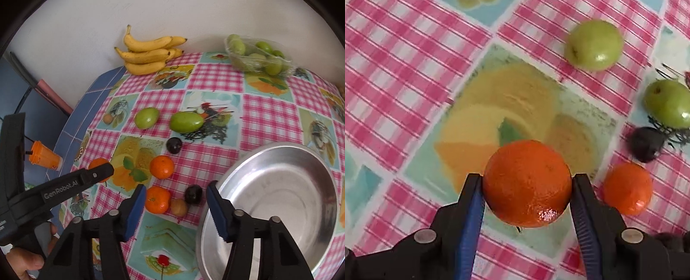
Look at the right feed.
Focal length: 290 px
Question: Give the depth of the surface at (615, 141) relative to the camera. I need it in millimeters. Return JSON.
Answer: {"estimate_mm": 213}

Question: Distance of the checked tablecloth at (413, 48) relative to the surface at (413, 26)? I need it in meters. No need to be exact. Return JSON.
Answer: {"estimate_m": 0.02}

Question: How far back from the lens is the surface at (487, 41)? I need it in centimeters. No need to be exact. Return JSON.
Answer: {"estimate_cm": 21}

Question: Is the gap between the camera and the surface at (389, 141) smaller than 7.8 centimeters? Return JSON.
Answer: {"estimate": false}

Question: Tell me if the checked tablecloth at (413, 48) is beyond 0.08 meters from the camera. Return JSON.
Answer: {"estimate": true}

